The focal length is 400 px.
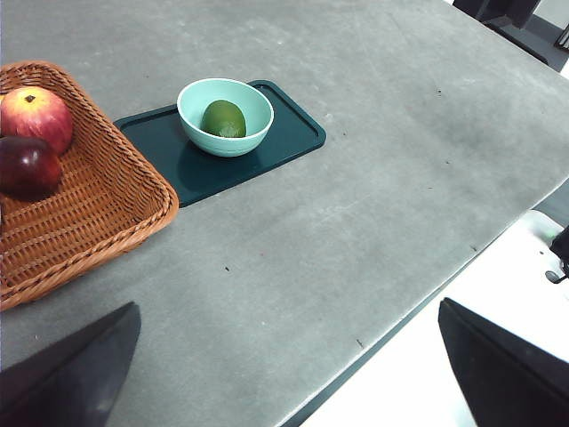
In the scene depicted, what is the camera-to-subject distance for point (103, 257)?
1.156 feet

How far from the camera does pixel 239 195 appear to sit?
0.501 meters

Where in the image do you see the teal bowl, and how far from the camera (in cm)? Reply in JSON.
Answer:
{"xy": [255, 127], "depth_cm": 54.0}

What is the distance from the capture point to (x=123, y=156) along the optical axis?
430 mm

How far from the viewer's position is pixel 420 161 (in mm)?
612

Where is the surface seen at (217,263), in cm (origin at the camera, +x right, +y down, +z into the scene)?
(-7.9, 5.4, 43.4)

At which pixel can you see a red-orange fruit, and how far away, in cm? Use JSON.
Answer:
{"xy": [36, 118], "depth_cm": 41.6}

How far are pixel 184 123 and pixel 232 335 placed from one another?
0.843 feet

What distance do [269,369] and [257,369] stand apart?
1.2 cm

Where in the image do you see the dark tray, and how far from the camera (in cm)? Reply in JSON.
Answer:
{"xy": [289, 135], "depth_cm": 58.5}

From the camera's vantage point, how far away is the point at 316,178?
0.546 m

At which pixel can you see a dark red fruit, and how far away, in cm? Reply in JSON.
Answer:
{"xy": [28, 165], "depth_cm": 39.0}

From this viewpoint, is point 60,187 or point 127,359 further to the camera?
point 60,187

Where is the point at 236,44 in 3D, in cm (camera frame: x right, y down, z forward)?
(-9.7, -29.9, 71.4)

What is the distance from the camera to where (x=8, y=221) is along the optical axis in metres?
0.407

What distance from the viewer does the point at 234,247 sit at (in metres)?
0.452

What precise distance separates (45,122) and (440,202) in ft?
1.611

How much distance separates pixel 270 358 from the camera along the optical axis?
383 millimetres

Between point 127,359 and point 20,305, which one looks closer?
point 127,359

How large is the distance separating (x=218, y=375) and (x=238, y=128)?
0.298m

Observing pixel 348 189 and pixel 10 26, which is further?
pixel 10 26
